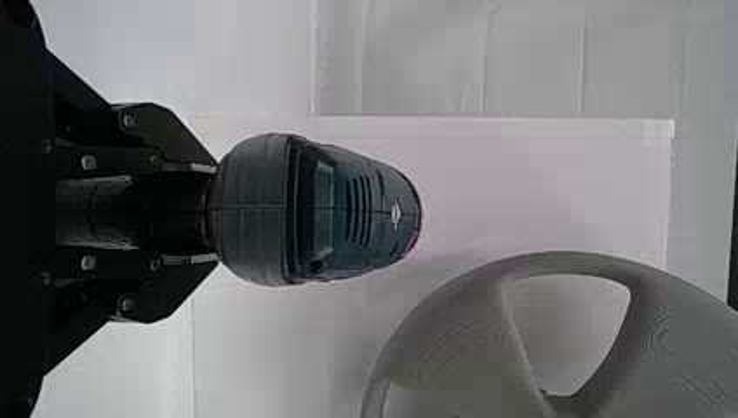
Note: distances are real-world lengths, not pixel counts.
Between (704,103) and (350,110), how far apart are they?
82.8 cm

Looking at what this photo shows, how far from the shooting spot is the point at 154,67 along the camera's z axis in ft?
0.916

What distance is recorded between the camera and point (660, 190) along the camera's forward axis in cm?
30.7

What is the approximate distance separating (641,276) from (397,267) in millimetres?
169

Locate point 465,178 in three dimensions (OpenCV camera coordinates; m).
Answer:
(0.081, -0.028, 0.314)

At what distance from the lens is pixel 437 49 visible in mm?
880

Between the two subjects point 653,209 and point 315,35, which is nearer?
point 653,209

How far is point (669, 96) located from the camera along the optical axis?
2.864 ft

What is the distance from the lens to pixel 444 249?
317 millimetres

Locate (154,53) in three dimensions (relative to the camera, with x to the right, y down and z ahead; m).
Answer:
(-0.160, -0.119, 0.279)

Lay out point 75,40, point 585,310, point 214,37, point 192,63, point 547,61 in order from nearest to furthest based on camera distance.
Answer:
point 75,40 → point 585,310 → point 192,63 → point 214,37 → point 547,61

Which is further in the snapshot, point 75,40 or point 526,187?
point 526,187

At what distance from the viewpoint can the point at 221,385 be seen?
32.9 cm

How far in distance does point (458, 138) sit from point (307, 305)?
0.191 m

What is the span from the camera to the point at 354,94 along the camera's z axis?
0.889 metres

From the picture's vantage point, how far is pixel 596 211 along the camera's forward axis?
310 millimetres

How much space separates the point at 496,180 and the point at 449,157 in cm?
4.3

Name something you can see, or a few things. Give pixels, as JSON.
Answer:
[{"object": "drill", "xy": [348, 209]}]
